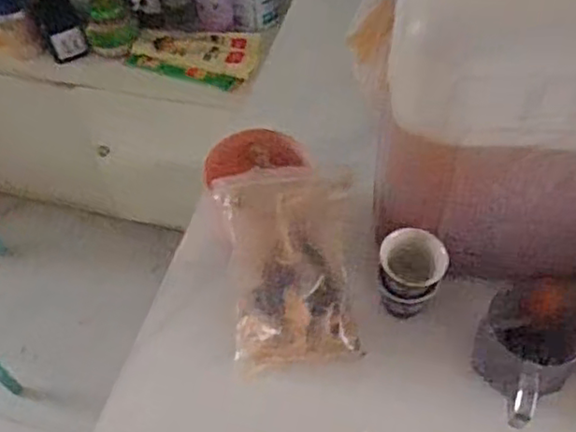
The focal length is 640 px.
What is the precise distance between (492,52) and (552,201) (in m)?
0.141

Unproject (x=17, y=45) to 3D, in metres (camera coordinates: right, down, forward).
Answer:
(-0.523, -0.330, 1.238)

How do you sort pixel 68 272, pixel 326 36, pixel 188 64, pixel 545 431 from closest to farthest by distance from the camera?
pixel 545 431 → pixel 326 36 → pixel 188 64 → pixel 68 272

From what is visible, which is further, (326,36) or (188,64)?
(188,64)

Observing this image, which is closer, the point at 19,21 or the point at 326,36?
the point at 326,36

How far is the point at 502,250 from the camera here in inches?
21.24

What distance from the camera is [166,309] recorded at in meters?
0.598

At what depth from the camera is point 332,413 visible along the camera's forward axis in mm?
533

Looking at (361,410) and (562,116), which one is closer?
(562,116)

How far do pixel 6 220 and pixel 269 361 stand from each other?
1223mm

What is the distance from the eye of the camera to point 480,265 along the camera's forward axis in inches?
21.63

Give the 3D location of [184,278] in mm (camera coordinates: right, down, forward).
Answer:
(-99, 60, 615)

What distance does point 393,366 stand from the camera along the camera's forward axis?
1.786 ft

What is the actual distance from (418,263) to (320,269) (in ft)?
0.268

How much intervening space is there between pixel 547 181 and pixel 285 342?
0.797ft

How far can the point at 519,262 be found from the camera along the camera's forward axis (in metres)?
0.542

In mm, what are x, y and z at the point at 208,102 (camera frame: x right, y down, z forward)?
(-145, -207, 1170)

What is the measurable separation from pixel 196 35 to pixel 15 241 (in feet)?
2.519

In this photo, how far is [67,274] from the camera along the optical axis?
1549mm

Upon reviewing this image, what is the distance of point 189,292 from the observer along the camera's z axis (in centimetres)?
60.9

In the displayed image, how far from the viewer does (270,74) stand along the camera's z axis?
83.4cm

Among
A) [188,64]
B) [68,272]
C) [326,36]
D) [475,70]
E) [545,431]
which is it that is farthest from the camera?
[68,272]

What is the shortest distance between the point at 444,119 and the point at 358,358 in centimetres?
21.9
